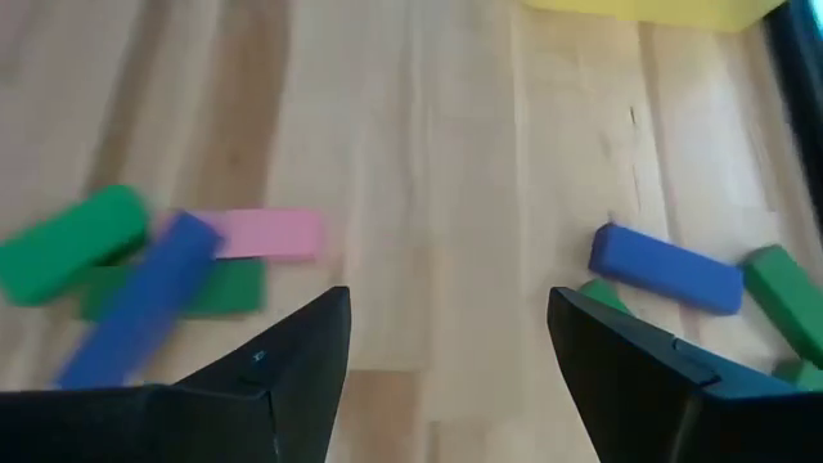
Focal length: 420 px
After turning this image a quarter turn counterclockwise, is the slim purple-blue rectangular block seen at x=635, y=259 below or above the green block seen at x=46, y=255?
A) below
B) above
B)
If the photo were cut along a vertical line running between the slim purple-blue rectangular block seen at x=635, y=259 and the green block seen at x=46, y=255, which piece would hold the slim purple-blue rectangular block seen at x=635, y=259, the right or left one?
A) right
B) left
A)
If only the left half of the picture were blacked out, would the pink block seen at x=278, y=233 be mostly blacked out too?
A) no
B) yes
B)
